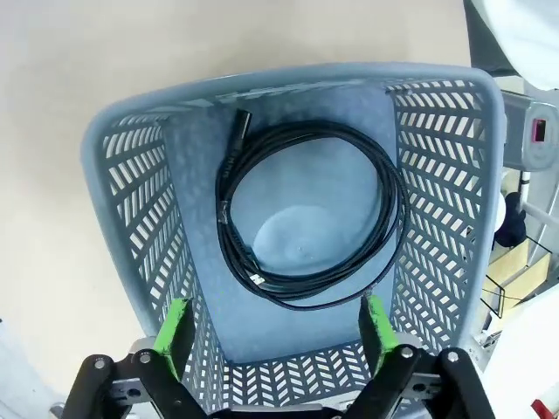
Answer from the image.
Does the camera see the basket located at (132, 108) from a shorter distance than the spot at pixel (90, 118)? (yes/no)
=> Yes.
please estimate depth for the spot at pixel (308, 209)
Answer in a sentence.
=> The spot at pixel (308, 209) lies at roughly 280 millimetres from the camera.
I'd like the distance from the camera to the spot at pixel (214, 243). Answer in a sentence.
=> From the look of it, the spot at pixel (214, 243) is 279 millimetres from the camera.
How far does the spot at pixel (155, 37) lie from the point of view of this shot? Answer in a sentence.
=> The photo places the spot at pixel (155, 37) at a depth of 212 millimetres.
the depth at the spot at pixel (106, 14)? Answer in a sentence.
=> From where the picture was taken, the spot at pixel (106, 14) is about 195 millimetres away.
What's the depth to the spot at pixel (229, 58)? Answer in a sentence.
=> The z-distance from the camera to the spot at pixel (229, 58) is 228 millimetres.
